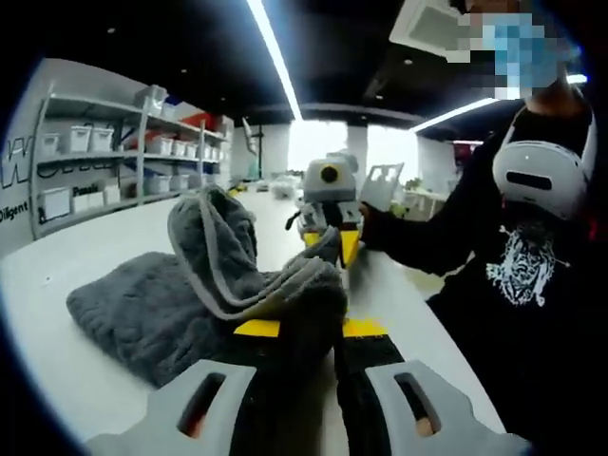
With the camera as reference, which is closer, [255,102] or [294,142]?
[255,102]

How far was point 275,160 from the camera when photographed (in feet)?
18.95

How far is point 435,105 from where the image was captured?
3.24 metres

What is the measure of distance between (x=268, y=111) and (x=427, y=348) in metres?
5.65

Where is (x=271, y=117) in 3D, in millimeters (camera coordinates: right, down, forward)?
(-1044, -3165, 5093)

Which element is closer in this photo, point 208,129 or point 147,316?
point 147,316

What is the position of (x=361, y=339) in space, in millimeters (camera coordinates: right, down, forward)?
(24, 50, 78)

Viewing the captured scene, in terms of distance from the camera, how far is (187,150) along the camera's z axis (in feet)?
9.03

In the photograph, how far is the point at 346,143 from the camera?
5527 millimetres

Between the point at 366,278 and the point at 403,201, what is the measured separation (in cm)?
456.6

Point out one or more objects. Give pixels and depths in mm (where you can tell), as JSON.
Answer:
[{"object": "white table", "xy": [86, 257]}, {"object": "thick grey towel", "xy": [190, 304], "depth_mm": 147}]

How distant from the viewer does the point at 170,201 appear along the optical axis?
105.7 centimetres

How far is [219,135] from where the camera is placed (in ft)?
12.13

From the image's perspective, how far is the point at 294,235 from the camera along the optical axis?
17.98 inches

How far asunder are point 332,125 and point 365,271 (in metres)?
6.03

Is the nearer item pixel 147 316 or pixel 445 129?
pixel 147 316

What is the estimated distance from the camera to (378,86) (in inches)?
120.78

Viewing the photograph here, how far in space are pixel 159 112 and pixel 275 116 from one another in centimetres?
369.8
